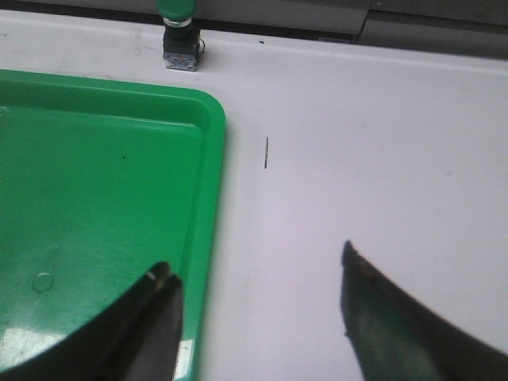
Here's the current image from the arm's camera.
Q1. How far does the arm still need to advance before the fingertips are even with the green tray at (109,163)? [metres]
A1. 0.252

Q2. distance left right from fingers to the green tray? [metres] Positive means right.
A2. -0.138

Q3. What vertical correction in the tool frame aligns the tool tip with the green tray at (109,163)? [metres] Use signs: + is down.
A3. 0.042

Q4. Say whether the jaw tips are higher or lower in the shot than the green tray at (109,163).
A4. lower

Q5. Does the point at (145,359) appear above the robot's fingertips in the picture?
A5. no

